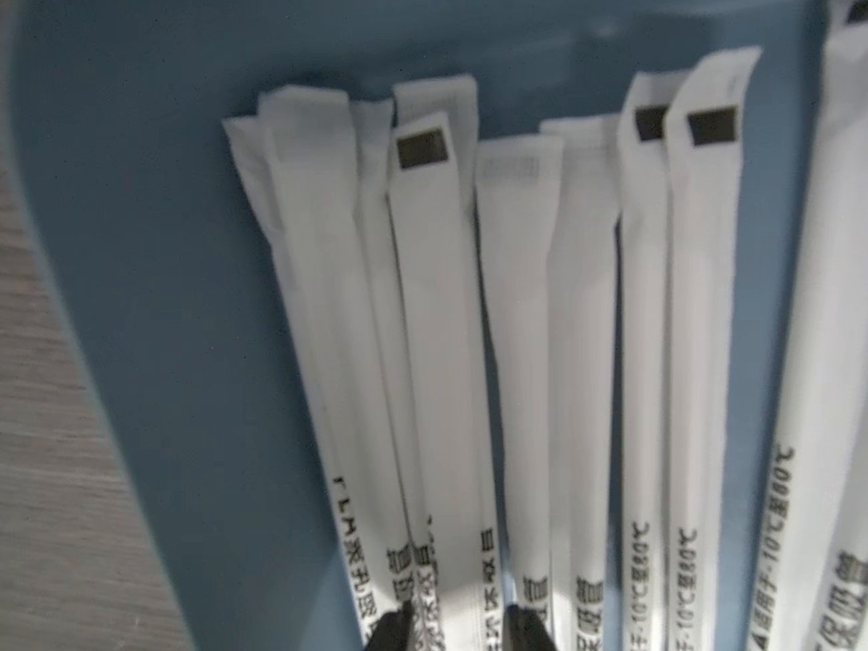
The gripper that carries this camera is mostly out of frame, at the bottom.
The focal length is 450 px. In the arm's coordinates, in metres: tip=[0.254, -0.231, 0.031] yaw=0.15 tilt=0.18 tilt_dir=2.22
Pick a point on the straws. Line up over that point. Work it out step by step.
Straws: pixel (437, 346)
Spot straight below the gripper: (447, 632)
Gap right in the picture ~ -0.002 m
Gap up in the picture ~ 0.059 m
Picture right, in the arm's axes = (cos(yaw), sin(yaw)) = (cos(0.15), sin(0.15)) = (0.989, 0.149)
Picture up, in the arm's axes = (-sin(yaw), cos(yaw)) = (-0.149, 0.989)
Move = gap right * picture right + gap up * picture up = -0.002 * (0.989, 0.149) + 0.059 * (-0.149, 0.989) = (-0.011, 0.058) m
Goal = tip + move = (0.254, -0.231) + (-0.011, 0.058) = (0.243, -0.173) m
Distance to move = sqrt((-0.011)**2 + 0.058**2) = 0.059 m
Lined up to begin with (within 0.02 m)? 0.059 >= 0.02, so no
